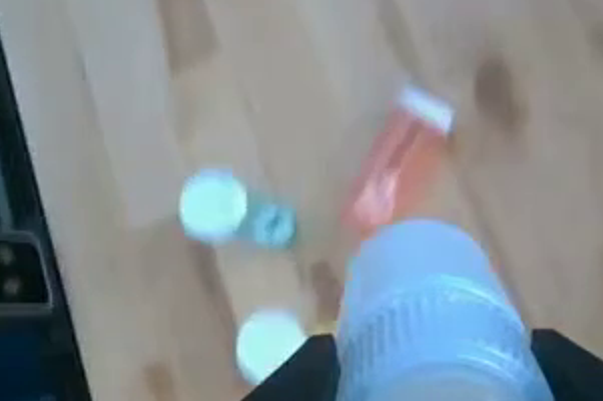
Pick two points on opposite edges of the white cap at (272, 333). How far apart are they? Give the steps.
Physical span ≈ 2.8 cm
Opposite edges: (238, 364), (293, 315)
Apparent span = √((293 − 238)² + (364 − 315)²) = 74 px
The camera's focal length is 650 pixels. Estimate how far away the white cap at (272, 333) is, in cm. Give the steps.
Distance = focal length × physical span ÷ apparent span = 650 × 2.8 ÷ 74 = 24.6 cm
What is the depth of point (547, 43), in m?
0.282
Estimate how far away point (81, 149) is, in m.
0.356
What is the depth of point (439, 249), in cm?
12.2
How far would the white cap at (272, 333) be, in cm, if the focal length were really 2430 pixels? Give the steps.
Distance = focal length × physical span ÷ apparent span = 2430 × 2.8 ÷ 74 = 91.9 cm
